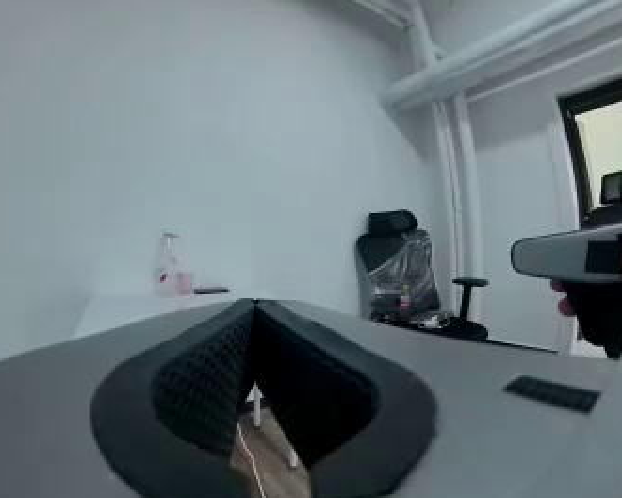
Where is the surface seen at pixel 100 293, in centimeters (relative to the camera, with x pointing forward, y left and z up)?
(112.6, 93.7, -25.9)

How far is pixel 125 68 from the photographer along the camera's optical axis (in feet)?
3.441

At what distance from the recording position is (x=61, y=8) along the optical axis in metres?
0.766

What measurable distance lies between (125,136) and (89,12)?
2.590 ft

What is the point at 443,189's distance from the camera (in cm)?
222.0

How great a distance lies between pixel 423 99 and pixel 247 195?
1667 mm

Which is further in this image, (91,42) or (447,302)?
(447,302)

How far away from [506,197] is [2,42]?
3294mm

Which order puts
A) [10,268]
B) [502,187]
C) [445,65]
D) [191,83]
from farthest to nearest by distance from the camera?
[502,187] > [445,65] > [191,83] > [10,268]

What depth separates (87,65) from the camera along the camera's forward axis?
931mm

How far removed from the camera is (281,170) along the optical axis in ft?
5.420

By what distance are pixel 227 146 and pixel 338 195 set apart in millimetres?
833

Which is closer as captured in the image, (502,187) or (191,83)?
(191,83)

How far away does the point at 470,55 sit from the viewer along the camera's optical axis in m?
1.527

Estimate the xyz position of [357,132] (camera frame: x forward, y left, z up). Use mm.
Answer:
(2030, -370, 847)

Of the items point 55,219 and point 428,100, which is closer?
point 55,219

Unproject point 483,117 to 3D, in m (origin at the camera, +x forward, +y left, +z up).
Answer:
(1.996, -1.411, 0.936)

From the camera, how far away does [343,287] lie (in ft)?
6.550

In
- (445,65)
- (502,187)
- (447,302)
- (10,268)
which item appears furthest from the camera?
(447,302)

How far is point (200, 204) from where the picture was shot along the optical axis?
137.5 cm

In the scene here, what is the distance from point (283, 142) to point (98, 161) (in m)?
1.059

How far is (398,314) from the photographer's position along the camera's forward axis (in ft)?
6.141

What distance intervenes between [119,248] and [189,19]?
54.52 inches
